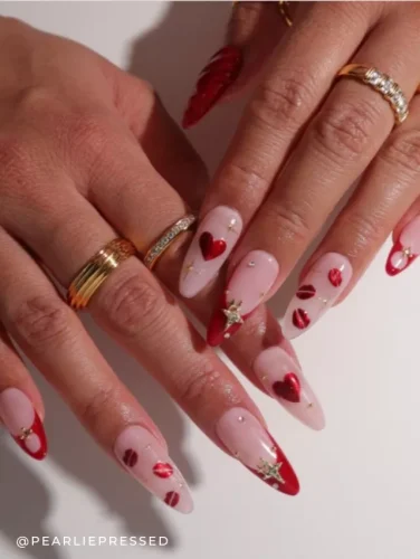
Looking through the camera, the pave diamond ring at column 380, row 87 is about 24.0 cm away.
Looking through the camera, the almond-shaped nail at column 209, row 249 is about 23.0 cm away.
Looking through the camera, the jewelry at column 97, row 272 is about 23.9 cm away.
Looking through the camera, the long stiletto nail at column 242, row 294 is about 22.9 cm away.
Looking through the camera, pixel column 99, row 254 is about 23.9 cm away.
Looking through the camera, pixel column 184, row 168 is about 27.0 cm away.
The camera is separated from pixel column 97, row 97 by 26.4 cm.
